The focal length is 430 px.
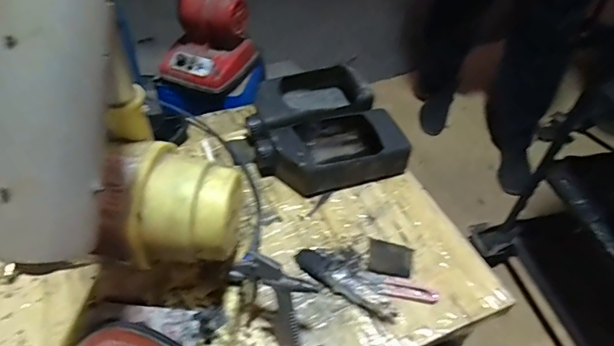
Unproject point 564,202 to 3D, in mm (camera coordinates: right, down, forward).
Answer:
(549, 63, 914)

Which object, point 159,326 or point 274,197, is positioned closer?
point 159,326

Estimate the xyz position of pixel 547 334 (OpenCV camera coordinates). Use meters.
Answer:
(0.586, 0.394, 1.047)

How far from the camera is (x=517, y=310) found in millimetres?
1086

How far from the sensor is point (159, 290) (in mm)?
480

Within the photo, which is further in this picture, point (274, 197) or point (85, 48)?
point (274, 197)

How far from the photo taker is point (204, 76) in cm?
103.6

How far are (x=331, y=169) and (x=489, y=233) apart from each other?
2.186 ft

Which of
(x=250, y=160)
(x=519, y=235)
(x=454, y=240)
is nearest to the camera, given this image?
(x=454, y=240)

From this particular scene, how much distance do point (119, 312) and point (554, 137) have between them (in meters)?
1.71

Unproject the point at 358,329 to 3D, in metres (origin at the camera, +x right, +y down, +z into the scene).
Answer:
(0.061, 0.186, 0.514)

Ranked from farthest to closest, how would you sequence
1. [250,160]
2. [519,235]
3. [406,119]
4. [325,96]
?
[406,119] > [519,235] > [325,96] > [250,160]

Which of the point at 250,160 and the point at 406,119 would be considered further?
the point at 406,119

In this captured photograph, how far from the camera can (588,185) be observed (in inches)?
35.82

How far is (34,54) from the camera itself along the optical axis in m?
0.23

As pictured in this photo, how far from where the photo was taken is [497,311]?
0.53m

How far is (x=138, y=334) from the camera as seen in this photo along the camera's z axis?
32.1cm

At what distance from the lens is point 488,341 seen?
1.05 m

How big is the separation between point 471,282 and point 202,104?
30.47 inches

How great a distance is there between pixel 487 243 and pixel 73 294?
0.95 meters

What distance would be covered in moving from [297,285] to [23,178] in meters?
0.29

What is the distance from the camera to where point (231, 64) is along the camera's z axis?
3.441ft

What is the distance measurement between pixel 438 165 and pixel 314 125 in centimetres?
93.8
